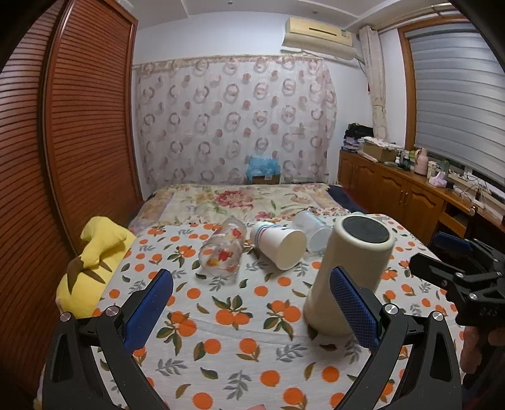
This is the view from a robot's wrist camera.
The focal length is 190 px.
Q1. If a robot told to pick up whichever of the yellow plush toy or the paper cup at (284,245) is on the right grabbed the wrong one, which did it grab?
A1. the yellow plush toy

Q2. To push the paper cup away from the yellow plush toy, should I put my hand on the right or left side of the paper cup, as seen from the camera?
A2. left

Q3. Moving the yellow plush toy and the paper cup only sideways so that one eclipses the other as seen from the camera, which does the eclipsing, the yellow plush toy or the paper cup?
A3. the paper cup

